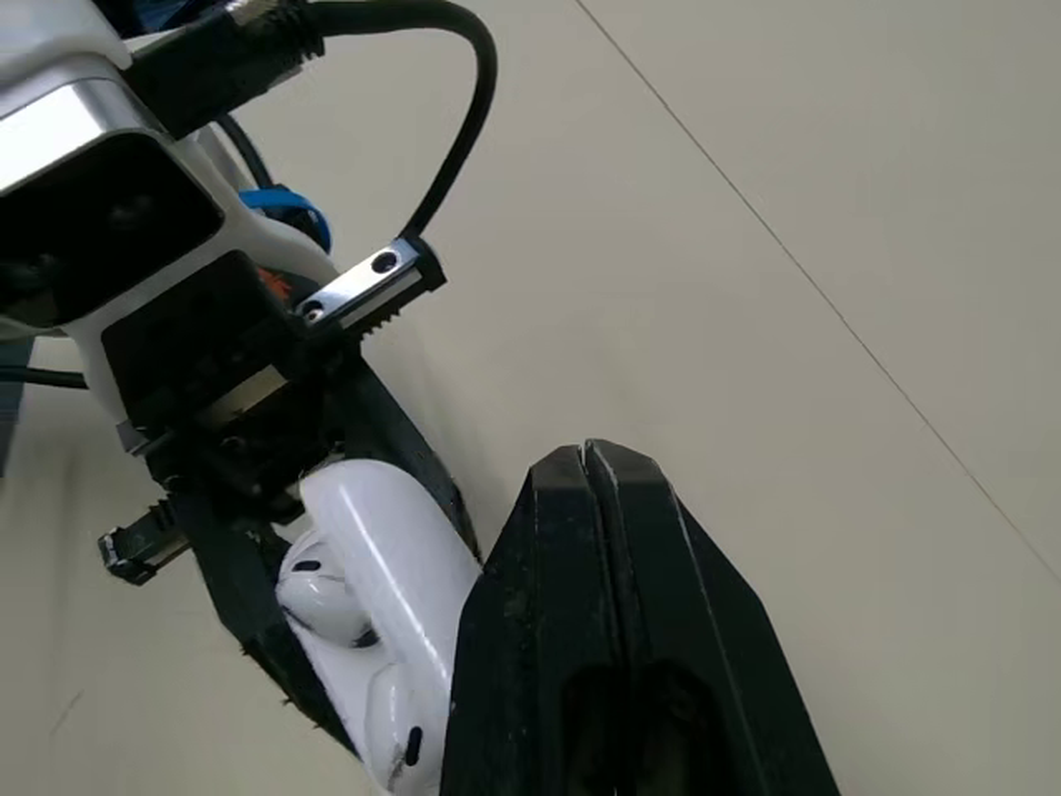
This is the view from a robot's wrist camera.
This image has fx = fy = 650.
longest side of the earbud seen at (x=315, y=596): 15 millimetres
